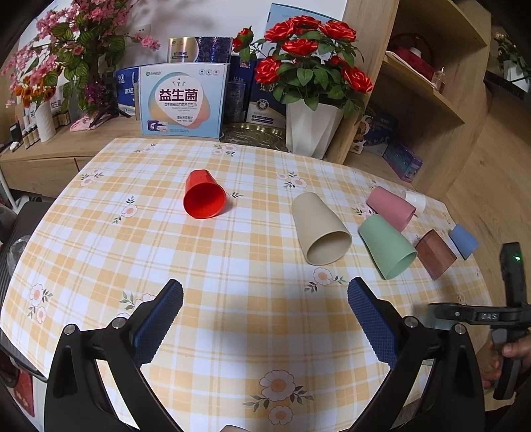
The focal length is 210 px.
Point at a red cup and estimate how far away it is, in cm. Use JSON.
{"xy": [205, 198], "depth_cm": 33.5}
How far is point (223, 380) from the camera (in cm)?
16.5
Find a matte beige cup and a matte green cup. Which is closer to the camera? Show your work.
Matte beige cup: at (318, 249), depth: about 30.9 cm
Matte green cup: at (393, 254), depth: about 26.6 cm
Compare the depths: 26.6 < 30.9
Closer to the camera: matte green cup
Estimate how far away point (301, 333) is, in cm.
22.0
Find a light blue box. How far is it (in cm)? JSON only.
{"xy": [181, 98], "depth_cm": 48.1}
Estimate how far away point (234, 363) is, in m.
0.182
